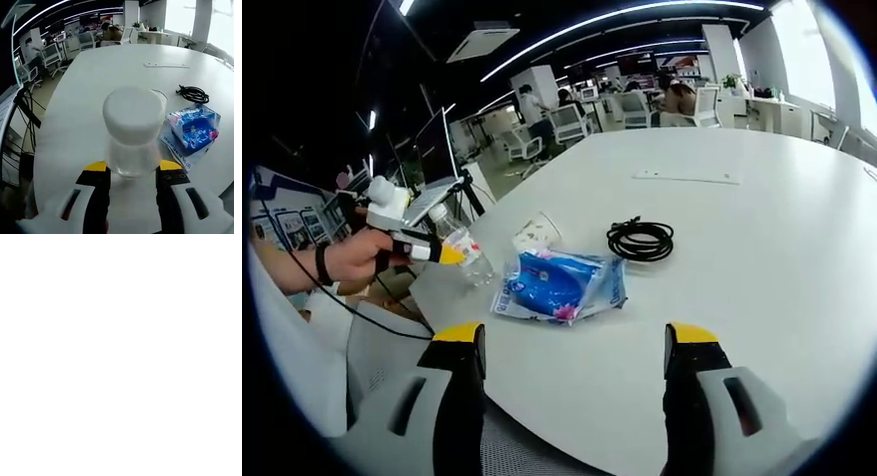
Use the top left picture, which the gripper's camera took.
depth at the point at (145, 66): 45.0 cm
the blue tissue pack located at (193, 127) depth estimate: 18.7 cm
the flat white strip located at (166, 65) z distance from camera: 45.4 cm
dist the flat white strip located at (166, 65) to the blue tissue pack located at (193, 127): 41.1 cm
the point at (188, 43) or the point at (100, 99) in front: The point at (100, 99)
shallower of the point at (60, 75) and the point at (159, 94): The point at (159, 94)
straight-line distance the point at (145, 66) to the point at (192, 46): 281.2 cm
